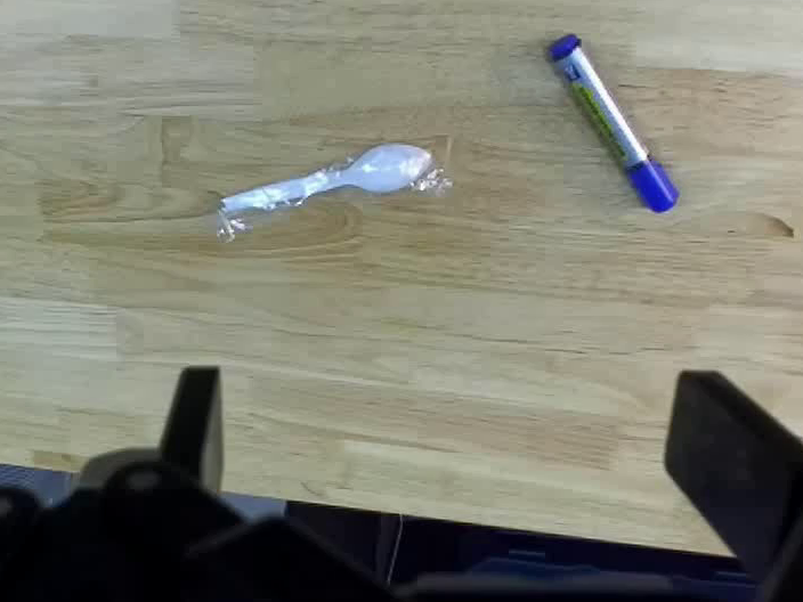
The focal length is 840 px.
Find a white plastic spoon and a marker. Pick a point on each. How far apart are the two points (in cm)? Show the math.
White plastic spoon: pixel (394, 164), depth ~ 55.3 cm
Marker: pixel (651, 185), depth ~ 52.5 cm
Offset across the image ~ 15.9 cm
Depth offset = 55.3 - 52.5 = 2.8 cm
Total distance = sqrt(offset across the image**2 + depth offset**2) = sqrt(15.9**2 + 2.8**2) = 16.1 cm
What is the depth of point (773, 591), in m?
0.087
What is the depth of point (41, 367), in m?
0.692
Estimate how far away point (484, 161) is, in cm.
55.1
